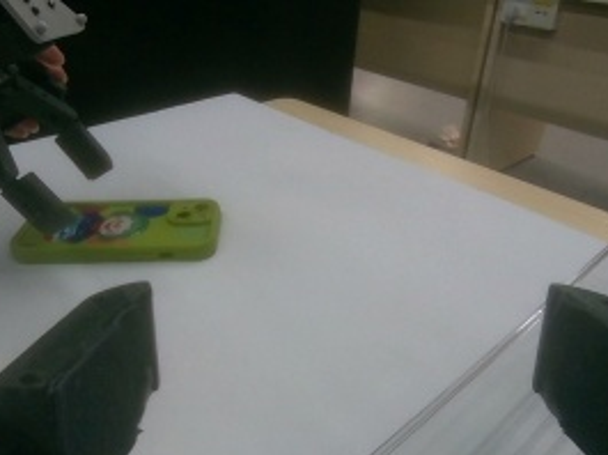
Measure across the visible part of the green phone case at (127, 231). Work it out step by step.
Actual span ≈ 15.4 cm
Endpoints: (14, 235), (218, 228)
Apparent span = √((218 − 14)² + (235 − 228)²) = 204 px
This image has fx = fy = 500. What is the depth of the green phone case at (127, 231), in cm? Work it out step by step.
Depth = focal length × actual span / apparent span = 500 × 15.4 / 204 = 37.7 cm
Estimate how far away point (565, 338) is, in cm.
8.9
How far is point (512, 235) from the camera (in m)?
0.41
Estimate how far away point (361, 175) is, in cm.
49.5
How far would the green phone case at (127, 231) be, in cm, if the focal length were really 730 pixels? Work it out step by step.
Depth = focal length × actual span / apparent span = 730 × 15.4 / 204 = 55.1 cm
